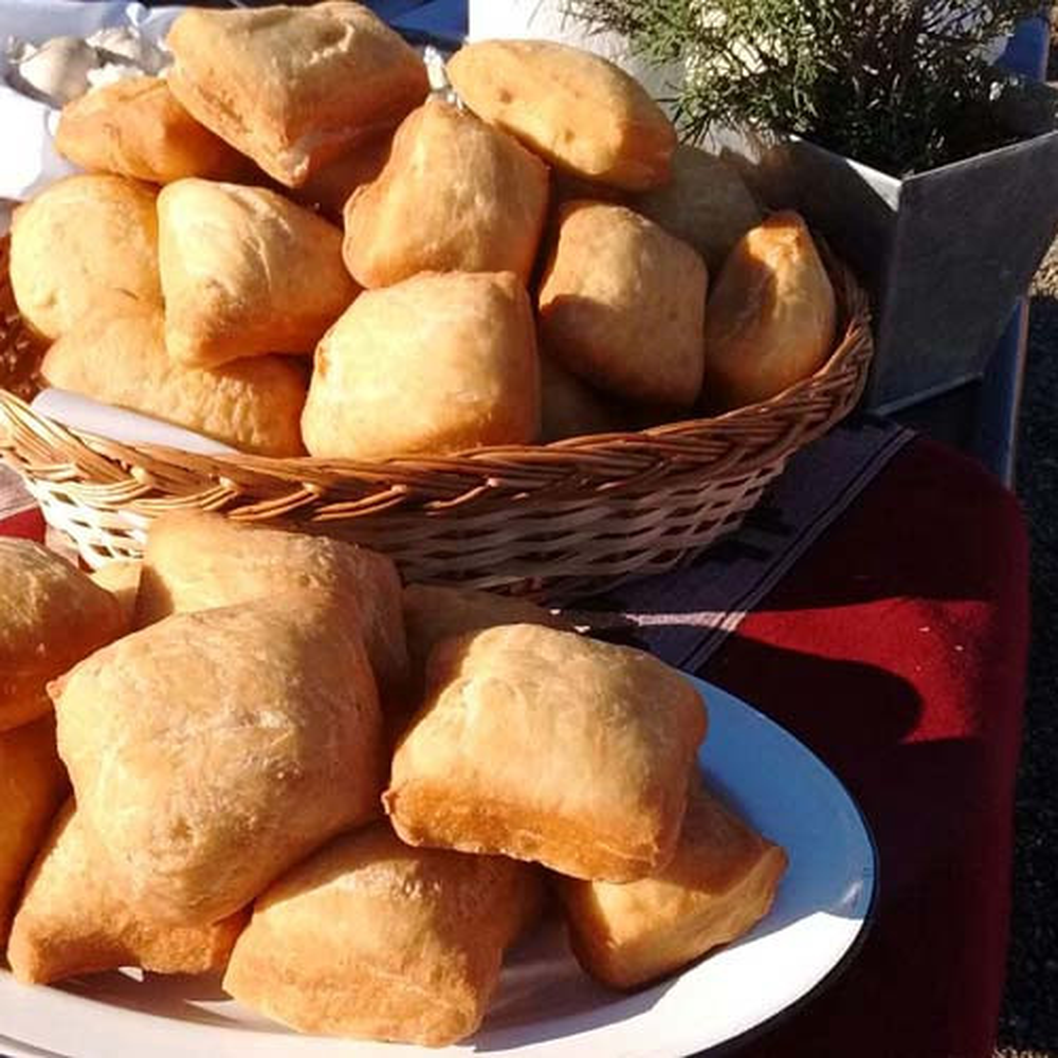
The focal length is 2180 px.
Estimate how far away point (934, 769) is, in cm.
69.1
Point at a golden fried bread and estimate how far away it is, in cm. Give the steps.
Position in the image: (221, 750)
Edge pixels: (106, 851), (356, 631)
Span in pixels = √((356 - 106)² + (851 - 631)²) = 333 px
Actual span ≈ 8.5 cm
Depth = focal length × actual span / span in pixels = 2180 × 8.5 / 333 = 55.6 cm
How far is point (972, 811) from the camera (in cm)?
67.2
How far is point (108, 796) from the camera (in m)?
0.552
